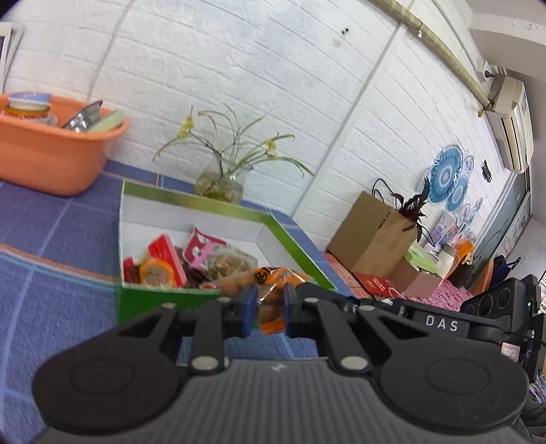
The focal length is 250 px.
How far does point (237, 66) lie from the point of view of this shot in inches? -> 19.9 inches
Report the point-to-point distance between point (237, 66) and point (212, 323). I need it in inches. -> 23.5 inches
Estimate depth: point (214, 143). I need it in inches. -> 23.2 inches
How far from the camera would you say point (383, 235) is in inches? -> 31.1 inches
Check whether the distance from the camera to point (273, 262) is below 8 inches. -> no
Which is closer to the camera if you compare point (490, 153) and point (221, 123)? -> point (221, 123)
